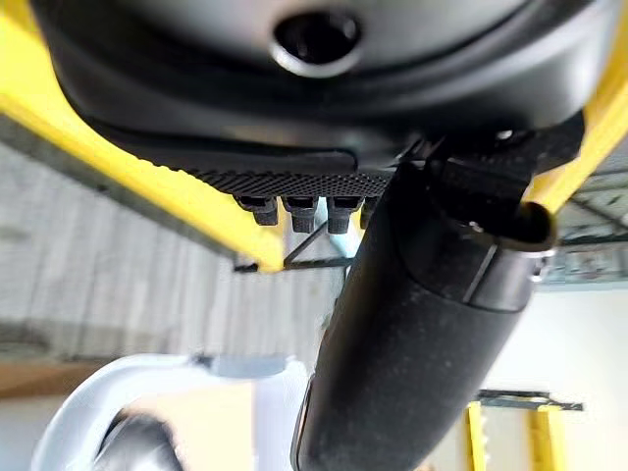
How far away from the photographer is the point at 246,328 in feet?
3.641

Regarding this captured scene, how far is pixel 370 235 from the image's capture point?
0.216 feet

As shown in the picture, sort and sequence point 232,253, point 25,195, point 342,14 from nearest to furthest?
1. point 342,14
2. point 25,195
3. point 232,253

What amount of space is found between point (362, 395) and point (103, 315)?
840mm

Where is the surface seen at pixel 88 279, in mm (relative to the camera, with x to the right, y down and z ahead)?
(-544, 69, 682)

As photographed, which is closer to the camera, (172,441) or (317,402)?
(317,402)

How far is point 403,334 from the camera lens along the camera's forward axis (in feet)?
0.211

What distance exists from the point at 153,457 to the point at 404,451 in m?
0.318

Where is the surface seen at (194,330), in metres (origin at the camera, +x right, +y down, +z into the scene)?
(-0.406, 0.250, 0.915)

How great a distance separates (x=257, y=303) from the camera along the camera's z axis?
46.43 inches

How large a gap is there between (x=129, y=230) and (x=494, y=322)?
894 millimetres

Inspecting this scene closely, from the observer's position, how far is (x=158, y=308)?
0.822m

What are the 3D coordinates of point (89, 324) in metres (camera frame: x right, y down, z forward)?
(-0.543, 0.172, 0.683)

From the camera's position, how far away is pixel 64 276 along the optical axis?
25.19 inches

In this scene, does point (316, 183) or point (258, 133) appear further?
point (316, 183)

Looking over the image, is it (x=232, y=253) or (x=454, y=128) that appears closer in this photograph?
(x=454, y=128)

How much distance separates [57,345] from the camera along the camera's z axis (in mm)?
635

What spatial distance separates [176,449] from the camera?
314 millimetres

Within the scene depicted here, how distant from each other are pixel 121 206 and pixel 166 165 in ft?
2.786

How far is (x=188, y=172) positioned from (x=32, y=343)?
79.9 cm

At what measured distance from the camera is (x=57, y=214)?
2.053ft

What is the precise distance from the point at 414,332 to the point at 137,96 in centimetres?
6.7

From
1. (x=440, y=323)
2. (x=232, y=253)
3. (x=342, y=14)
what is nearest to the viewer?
(x=342, y=14)
